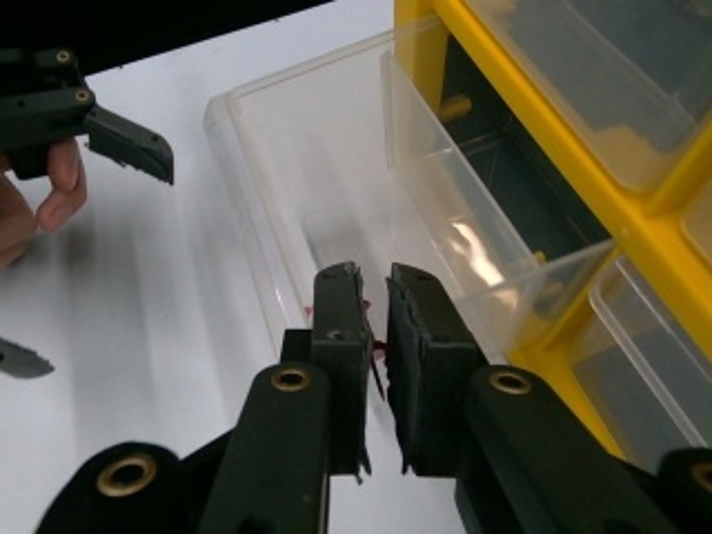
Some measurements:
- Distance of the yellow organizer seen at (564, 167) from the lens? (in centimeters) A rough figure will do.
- 15 cm
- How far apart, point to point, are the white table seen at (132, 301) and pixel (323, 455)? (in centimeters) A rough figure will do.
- 24 cm
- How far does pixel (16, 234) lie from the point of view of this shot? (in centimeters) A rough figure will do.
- 23 cm
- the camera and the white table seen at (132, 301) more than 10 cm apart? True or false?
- True
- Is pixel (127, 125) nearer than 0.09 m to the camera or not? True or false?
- False
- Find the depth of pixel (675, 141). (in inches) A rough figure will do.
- 4 in
